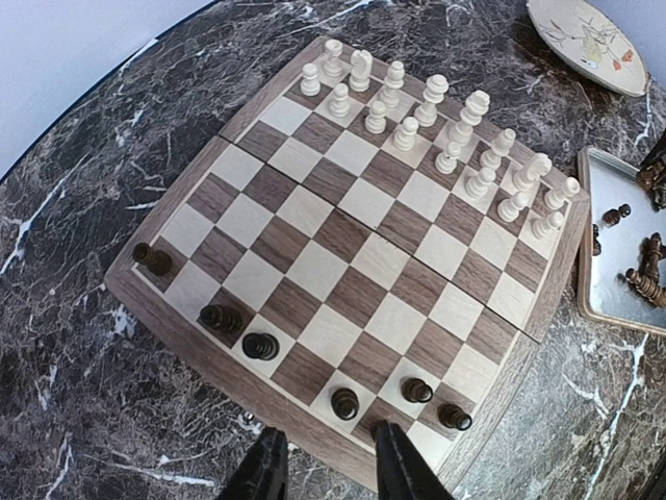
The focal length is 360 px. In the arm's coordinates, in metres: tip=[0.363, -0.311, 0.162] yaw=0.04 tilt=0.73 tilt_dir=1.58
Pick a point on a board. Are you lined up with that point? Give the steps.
Board: at (350, 252)
Going straight down, the gripper lands at: (326, 399)
Offset right in the picture ≈ 0.017 m
Offset up in the picture ≈ 0.094 m
Picture right, in the arm's axes = (cos(yaw), sin(yaw)) = (cos(0.04), sin(0.04)) = (0.999, 0.040)
Picture up, in the arm's axes = (-sin(yaw), cos(yaw)) = (-0.040, 0.999)
Move = offset right × picture right + offset up × picture up = 0.017 × (0.999, 0.040) + 0.094 × (-0.040, 0.999) = (0.013, 0.095) m
New position = tip + move = (0.363, -0.311) + (0.013, 0.095) = (0.376, -0.216) m
Length of the move = √(0.013² + 0.095²) = 0.096 m
Lined up (within 0.02 m)? 0.096 ≥ 0.02, so no
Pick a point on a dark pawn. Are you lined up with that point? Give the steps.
Dark pawn: at (156, 259)
Going straight down, the gripper lands at: (326, 399)
Offset right in the picture ≈ -0.111 m
Offset up in the picture ≈ 0.086 m
Picture right, in the arm's axes = (cos(yaw), sin(yaw)) = (cos(0.04), sin(0.04)) = (0.999, 0.040)
Picture up, in the arm's axes = (-sin(yaw), cos(yaw)) = (-0.040, 0.999)
Move = offset right × picture right + offset up × picture up = -0.111 × (0.999, 0.040) + 0.086 × (-0.040, 0.999) = (-0.114, 0.081) m
New position = tip + move = (0.363, -0.311) + (-0.114, 0.081) = (0.249, -0.230) m
Length of the move = √((-0.114)² + 0.081²) = 0.140 m
Lined up (within 0.02 m)? 0.140 ≥ 0.02, so no
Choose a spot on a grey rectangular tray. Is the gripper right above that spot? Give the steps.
Grey rectangular tray: at (607, 299)
Going straight down, the gripper lands at: (326, 399)
Offset right in the picture ≈ 0.250 m
Offset up in the picture ≈ 0.055 m
Picture right, in the arm's axes = (cos(yaw), sin(yaw)) = (cos(0.04), sin(0.04)) = (0.999, 0.040)
Picture up, in the arm's axes = (-sin(yaw), cos(yaw)) = (-0.040, 0.999)
Move = offset right × picture right + offset up × picture up = 0.250 × (0.999, 0.040) + 0.055 × (-0.040, 0.999) = (0.248, 0.065) m
New position = tip + move = (0.363, -0.311) + (0.248, 0.065) = (0.611, -0.246) m
Length of the move = √(0.248² + 0.065²) = 0.256 m
Lined up (within 0.02 m)? 0.256 ≥ 0.02, so no
